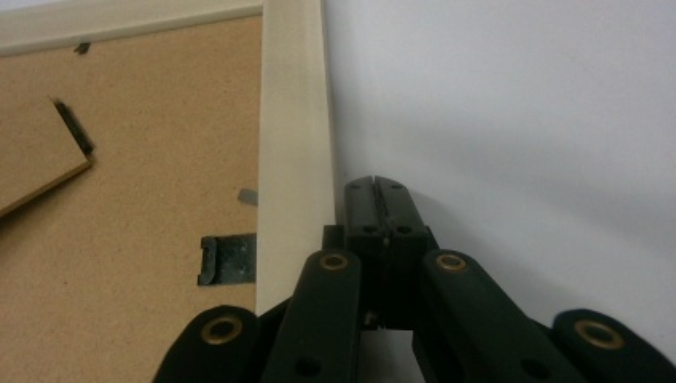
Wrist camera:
<question>Estimate the true distance between the spot at pixel [129, 39] and the spot at pixel [59, 67].
1) 39 millimeters
2) 91 millimeters
3) 60 millimeters
4) 140 millimeters</question>
<answer>1)</answer>
<question>Work out whether the spot at pixel [329, 213] or the spot at pixel [102, 197] is the more distant one.
1) the spot at pixel [102, 197]
2) the spot at pixel [329, 213]</question>
<answer>1)</answer>
<question>distance camera the spot at pixel [59, 67]
1) 19 millimeters
2) 181 millimeters
3) 41 millimeters
4) 86 millimeters</question>
<answer>2)</answer>
<question>What is the distance between the spot at pixel [550, 80] and the spot at pixel [495, 71], measured point to point? Report lengths in mm.</question>
<answer>20 millimeters</answer>
